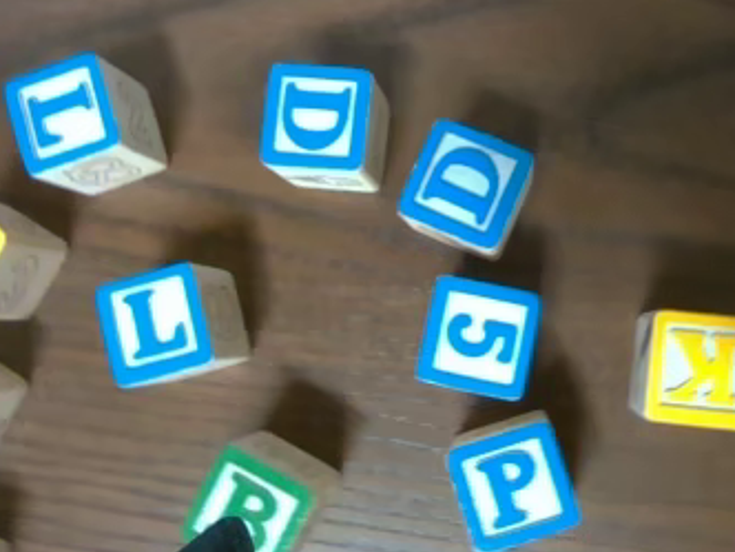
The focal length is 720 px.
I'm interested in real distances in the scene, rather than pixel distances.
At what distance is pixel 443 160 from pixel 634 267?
71mm

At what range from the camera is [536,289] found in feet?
0.736

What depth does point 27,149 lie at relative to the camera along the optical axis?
9.07 inches

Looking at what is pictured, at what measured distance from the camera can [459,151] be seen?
0.203 metres

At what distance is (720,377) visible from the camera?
18.2cm

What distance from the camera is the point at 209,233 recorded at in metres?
0.249

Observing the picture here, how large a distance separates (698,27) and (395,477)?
17.5 cm

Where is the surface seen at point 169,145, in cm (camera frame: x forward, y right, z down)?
(25.4, -6.5, -4.4)

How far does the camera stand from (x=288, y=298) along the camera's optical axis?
0.241 m

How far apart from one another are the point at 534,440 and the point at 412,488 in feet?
0.173

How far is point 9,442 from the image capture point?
25.7cm

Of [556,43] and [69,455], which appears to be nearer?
[556,43]

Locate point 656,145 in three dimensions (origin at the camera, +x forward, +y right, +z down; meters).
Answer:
(0.220, 0.092, -0.042)

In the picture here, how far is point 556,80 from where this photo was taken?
0.229 metres

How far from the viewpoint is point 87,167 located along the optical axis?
0.765 feet

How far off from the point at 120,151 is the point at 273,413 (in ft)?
0.304

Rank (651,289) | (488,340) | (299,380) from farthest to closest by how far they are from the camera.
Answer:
1. (299,380)
2. (651,289)
3. (488,340)

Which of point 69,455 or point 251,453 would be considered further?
point 69,455

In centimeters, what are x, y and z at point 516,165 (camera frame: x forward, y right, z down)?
(19.9, 4.2, -3.1)

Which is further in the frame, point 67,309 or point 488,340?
point 67,309

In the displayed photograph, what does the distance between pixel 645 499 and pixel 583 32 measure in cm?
15.1

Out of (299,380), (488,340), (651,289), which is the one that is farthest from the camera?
(299,380)

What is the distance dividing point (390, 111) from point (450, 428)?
0.344 ft
